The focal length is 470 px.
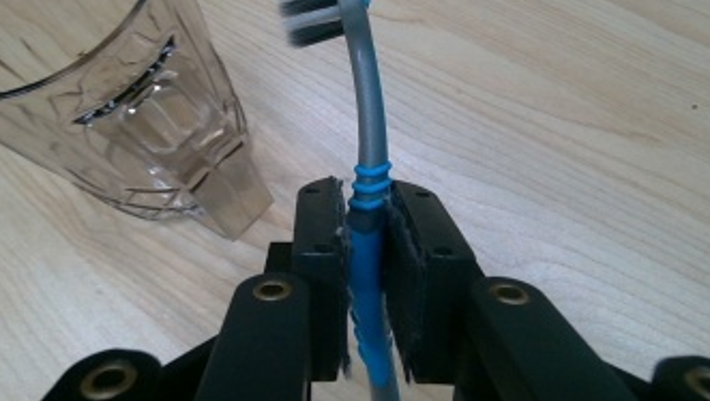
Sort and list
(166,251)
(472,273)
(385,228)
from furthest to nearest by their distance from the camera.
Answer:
(166,251) → (385,228) → (472,273)

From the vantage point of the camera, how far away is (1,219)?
0.198 m

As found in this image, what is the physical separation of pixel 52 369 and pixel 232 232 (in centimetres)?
8.8

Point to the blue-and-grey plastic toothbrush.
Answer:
(363, 129)

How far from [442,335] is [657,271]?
0.137 metres

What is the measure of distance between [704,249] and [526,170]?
0.069 m

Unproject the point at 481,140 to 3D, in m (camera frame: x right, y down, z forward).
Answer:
(0.053, -0.025, 0.202)

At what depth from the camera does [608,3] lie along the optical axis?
0.740 feet

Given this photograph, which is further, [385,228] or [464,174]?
[464,174]

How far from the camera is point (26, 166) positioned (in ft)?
0.680

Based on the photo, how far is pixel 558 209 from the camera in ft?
0.623

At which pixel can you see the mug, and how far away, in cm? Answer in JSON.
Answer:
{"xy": [84, 84], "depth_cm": 10.6}

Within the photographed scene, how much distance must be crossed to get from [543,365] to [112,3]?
0.586ft

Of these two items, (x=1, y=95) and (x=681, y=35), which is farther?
(x=681, y=35)

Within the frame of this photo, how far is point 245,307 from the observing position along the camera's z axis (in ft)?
0.226

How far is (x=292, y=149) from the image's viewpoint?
0.205 m

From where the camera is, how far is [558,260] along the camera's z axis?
18.2 centimetres

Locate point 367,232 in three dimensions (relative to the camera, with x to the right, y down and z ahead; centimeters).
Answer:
(0.3, 0.7, 9.9)

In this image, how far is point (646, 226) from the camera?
0.610 feet
